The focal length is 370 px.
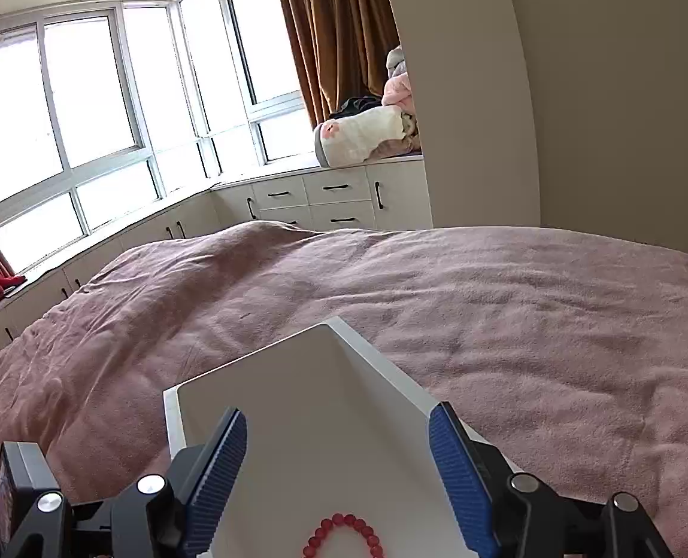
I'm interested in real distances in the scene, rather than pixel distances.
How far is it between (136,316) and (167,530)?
0.603 m

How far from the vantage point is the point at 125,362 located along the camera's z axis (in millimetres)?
483

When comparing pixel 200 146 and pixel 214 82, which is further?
pixel 200 146

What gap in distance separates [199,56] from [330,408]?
308.9 centimetres

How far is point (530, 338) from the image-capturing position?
0.376 metres

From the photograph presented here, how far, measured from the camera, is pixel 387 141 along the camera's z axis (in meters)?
1.518

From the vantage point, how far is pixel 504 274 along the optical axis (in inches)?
19.73

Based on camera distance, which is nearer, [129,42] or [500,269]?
[500,269]

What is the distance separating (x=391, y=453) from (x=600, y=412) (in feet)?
0.657

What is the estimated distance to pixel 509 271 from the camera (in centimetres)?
50.6

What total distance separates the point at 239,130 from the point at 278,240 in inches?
85.99

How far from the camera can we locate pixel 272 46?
7.008ft

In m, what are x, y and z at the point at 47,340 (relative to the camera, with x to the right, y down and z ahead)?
(-0.770, 0.135, 0.718)

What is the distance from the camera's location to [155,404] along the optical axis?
1.302ft

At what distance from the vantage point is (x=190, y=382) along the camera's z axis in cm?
30.6

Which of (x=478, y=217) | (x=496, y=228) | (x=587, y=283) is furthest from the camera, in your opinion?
(x=478, y=217)

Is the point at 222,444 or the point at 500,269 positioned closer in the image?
the point at 222,444

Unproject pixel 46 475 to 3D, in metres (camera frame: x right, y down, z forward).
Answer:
(-0.156, 0.097, 0.123)

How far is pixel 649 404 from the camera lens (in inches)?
9.70

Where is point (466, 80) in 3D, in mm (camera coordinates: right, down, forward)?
(372, -620, 972)

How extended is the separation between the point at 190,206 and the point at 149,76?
4.396 feet

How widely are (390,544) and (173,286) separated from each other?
0.579 meters

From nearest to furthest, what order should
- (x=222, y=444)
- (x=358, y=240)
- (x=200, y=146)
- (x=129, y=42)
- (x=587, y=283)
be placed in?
1. (x=222, y=444)
2. (x=587, y=283)
3. (x=358, y=240)
4. (x=129, y=42)
5. (x=200, y=146)
